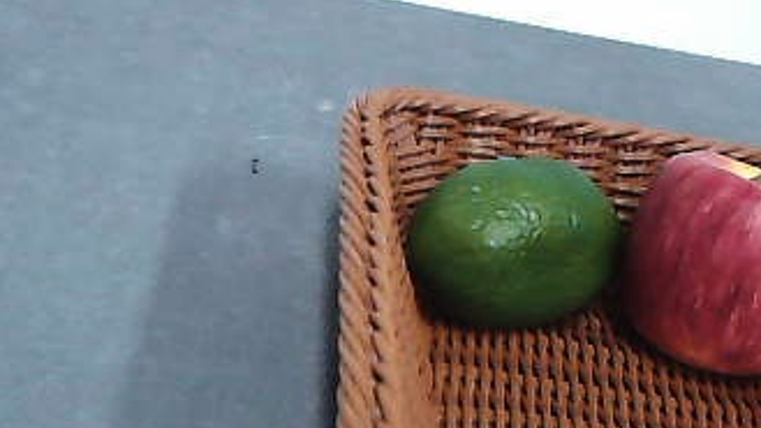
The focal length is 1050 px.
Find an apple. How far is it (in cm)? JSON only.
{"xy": [739, 248], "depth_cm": 33.2}
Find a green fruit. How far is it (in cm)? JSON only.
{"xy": [512, 239], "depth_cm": 33.5}
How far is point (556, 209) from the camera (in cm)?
34.3
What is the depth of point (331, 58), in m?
0.603
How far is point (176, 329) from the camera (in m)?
0.354
